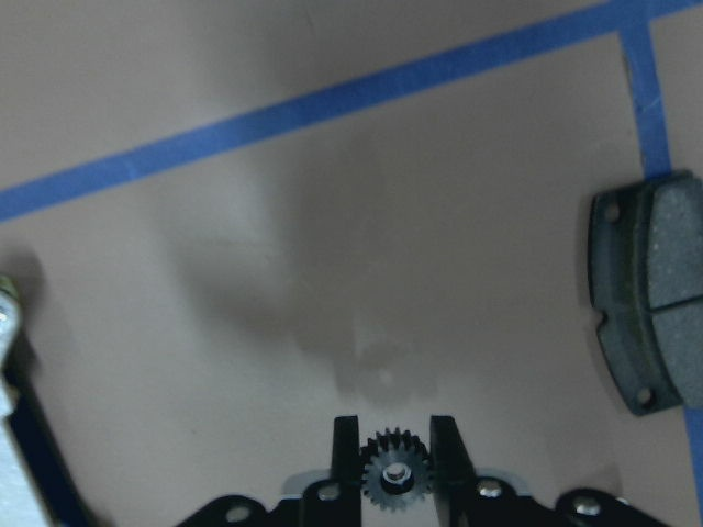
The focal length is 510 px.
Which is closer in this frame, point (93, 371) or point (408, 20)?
point (408, 20)

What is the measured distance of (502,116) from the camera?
0.168 meters

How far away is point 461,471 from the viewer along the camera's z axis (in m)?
0.127

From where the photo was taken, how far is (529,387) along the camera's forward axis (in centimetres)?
19.4

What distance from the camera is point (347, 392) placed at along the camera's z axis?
19.4 cm

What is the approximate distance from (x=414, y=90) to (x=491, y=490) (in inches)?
4.67

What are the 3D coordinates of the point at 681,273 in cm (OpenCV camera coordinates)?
(10.8, 0.3, 17.3)

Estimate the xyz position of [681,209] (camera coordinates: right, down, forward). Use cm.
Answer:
(10.7, -1.8, 17.0)

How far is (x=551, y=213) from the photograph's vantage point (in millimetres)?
177

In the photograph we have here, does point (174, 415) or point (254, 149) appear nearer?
point (254, 149)

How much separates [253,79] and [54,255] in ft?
0.299

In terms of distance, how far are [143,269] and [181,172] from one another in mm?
37

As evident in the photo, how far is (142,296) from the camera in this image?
18.1 centimetres

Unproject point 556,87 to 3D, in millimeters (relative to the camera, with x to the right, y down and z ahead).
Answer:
(64, -58, 167)

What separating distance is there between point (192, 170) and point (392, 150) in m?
0.066

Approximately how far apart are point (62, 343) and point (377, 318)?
0.114 meters

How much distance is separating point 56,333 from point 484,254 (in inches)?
6.11

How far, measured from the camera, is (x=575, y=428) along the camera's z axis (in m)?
0.201

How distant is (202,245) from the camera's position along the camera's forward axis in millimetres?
176

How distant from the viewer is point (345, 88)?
164mm

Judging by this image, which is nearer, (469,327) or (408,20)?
(408,20)
